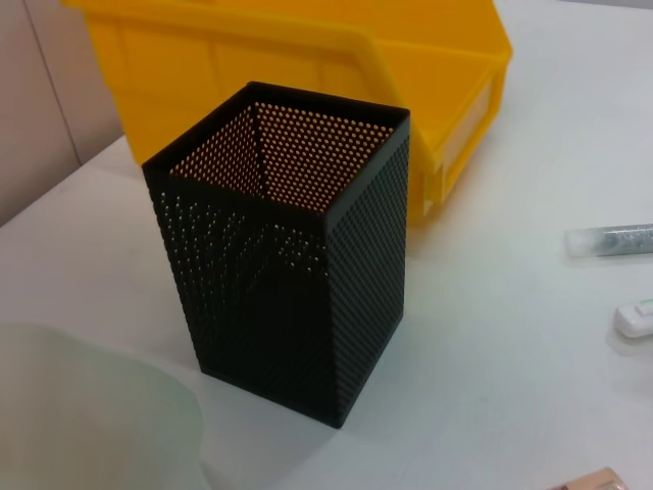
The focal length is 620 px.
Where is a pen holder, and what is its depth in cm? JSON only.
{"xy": [286, 275], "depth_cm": 20.8}
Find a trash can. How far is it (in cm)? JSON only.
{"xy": [305, 51], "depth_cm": 28.5}
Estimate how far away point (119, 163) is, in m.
0.422
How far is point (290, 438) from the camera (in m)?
0.251
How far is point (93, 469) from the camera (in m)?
0.247
